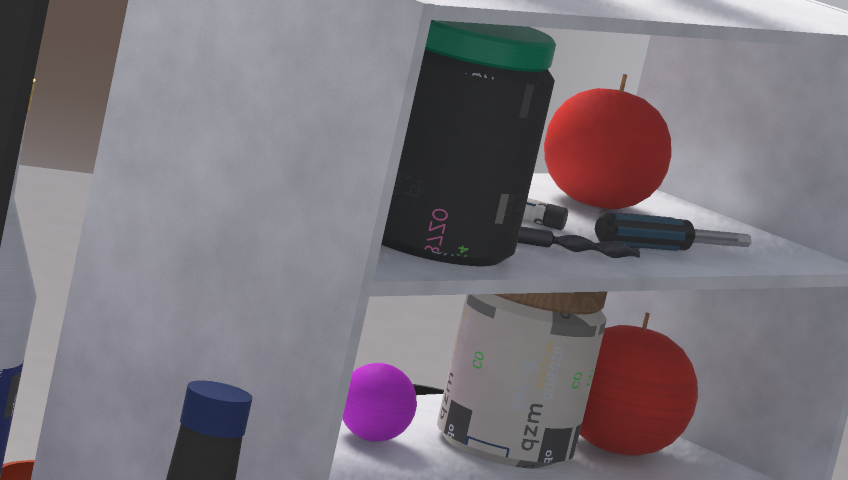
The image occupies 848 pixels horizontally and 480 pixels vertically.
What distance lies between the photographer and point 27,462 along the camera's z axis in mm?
2016

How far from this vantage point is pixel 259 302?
1.606 m

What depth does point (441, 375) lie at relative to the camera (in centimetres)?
572.4

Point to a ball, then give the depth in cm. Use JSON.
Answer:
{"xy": [379, 402], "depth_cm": 178.1}

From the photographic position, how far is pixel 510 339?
1.798 metres

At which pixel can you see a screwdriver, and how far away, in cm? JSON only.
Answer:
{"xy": [661, 232], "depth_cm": 178.2}

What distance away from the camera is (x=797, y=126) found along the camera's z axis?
6.242 feet

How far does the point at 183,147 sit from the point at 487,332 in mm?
243

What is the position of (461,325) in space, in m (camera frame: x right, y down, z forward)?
(0.021, 0.047, 1.827)

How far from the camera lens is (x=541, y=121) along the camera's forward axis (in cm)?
164.8

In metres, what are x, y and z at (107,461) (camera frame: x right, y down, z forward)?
(-0.161, 0.112, 1.681)

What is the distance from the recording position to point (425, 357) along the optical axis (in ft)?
19.111

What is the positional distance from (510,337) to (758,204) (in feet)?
0.676

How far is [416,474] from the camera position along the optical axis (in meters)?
1.759

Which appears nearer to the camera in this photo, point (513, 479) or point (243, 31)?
point (243, 31)

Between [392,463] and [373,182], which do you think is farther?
[392,463]

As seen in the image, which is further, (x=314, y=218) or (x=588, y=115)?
(x=588, y=115)

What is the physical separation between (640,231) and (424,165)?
0.622 ft
